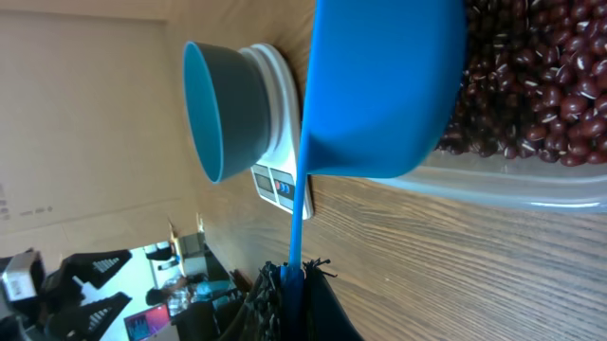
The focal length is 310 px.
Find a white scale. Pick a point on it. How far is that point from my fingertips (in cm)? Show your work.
Where the fingertips would meet: at (300, 282), depth ≈ 9.5 cm
White scale: at (275, 170), depth ≈ 41.2 cm
Forward = object depth - fingertip depth = 41.2 - 9.5 = 31.7 cm
Right of the fingertips ≈ -3.3 cm
Down from the fingertips ≈ -3.4 cm
Distance = sqrt(forward^2 + right^2 + down^2) = sqrt(31.7^2 + (-3.3)^2 + (-3.4)^2) = 32.1 cm
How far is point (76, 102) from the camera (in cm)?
95.3
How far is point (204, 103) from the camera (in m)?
0.441
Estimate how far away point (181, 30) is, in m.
0.844
